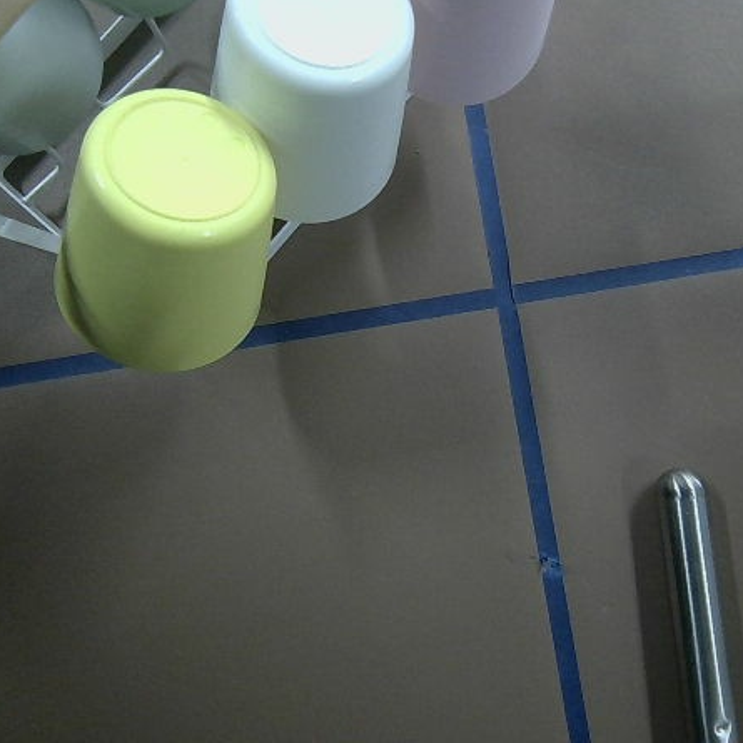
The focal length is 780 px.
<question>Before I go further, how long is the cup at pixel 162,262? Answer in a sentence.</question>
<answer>The true length of the cup at pixel 162,262, not its pixel size, is 0.098 meters.</answer>
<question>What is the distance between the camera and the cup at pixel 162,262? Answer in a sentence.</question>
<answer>The z-distance from the camera to the cup at pixel 162,262 is 0.233 meters.</answer>
